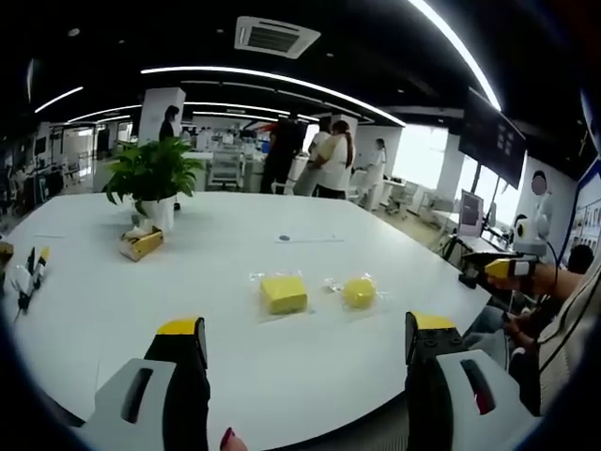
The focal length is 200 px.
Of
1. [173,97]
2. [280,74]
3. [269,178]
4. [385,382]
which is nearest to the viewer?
[385,382]

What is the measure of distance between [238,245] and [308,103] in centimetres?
671.1

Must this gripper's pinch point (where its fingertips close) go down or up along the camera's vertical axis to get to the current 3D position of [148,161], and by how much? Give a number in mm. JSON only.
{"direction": "up", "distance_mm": 238}

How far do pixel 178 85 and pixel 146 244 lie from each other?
20.027 feet

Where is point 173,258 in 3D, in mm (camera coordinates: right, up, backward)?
(-368, -94, -466)

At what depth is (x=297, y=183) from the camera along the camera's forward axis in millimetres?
2550

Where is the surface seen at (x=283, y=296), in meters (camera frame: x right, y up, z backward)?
(-0.043, -0.146, -0.389)

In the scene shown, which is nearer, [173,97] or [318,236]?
[318,236]

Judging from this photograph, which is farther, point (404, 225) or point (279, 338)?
point (404, 225)

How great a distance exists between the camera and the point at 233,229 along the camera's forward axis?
2.325ft

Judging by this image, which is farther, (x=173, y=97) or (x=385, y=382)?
(x=173, y=97)

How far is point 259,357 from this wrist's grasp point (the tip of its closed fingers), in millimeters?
247

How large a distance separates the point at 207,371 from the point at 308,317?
24.0 cm

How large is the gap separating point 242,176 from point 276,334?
329.7 cm

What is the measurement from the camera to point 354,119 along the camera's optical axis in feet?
20.297

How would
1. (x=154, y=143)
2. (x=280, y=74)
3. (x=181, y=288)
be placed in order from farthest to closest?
(x=280, y=74) > (x=154, y=143) > (x=181, y=288)

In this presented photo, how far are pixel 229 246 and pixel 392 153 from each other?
6.255 m

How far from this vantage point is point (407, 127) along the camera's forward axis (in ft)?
16.671

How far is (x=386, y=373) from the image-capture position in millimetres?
271

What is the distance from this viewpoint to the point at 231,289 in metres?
0.426

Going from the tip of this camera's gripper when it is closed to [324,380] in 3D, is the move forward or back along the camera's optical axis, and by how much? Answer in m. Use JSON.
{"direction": "forward", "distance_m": 0.133}

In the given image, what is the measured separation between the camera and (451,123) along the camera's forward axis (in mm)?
3493

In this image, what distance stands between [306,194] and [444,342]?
88.87 inches

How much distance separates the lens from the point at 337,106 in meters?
5.496

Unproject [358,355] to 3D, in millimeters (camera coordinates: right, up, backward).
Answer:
(104, -249, -312)

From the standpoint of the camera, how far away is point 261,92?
502.8 centimetres

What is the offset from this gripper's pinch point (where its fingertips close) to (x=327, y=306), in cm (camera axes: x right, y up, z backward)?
(5.6, -13.9, -31.1)
